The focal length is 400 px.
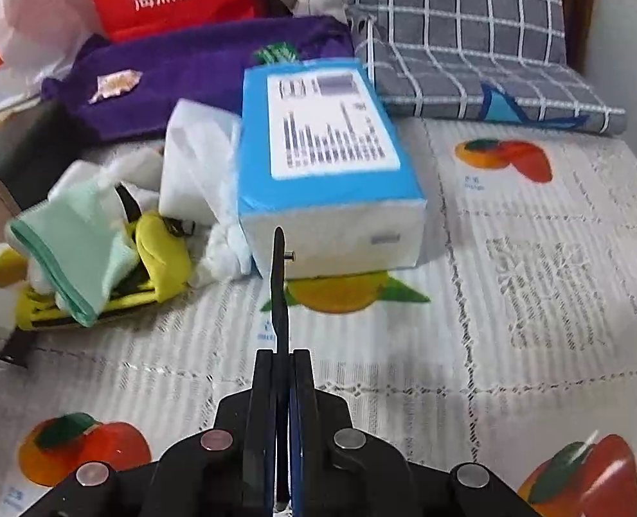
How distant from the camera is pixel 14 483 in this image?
5.43 inches

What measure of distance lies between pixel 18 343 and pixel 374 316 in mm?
211

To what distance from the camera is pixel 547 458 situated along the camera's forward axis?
145 mm

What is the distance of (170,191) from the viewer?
21.6 centimetres

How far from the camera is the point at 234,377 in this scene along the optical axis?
18.3 cm

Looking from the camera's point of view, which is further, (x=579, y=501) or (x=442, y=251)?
(x=442, y=251)

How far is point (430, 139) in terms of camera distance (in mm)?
295

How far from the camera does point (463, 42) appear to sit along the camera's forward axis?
0.37 metres

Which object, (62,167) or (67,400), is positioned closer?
(67,400)

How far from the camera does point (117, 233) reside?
20.4 centimetres

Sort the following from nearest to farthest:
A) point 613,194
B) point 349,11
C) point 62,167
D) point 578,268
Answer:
point 578,268 → point 613,194 → point 62,167 → point 349,11

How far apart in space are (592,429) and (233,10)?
545 millimetres

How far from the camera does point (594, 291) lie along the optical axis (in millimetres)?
200

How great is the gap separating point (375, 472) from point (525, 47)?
47.6 cm

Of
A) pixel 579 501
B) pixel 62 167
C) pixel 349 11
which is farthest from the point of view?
pixel 349 11

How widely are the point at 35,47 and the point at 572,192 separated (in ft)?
2.08

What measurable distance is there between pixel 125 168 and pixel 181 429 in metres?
0.15

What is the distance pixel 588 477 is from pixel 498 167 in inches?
8.65

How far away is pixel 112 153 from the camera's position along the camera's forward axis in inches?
12.39

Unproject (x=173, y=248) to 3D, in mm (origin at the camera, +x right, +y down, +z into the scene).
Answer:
(-82, -6, 215)

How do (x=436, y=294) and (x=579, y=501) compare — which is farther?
(x=436, y=294)

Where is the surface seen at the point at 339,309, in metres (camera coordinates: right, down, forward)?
(0.011, 0.027, 0.204)

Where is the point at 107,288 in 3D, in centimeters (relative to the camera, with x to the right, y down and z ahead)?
(-10.9, 1.5, 18.3)
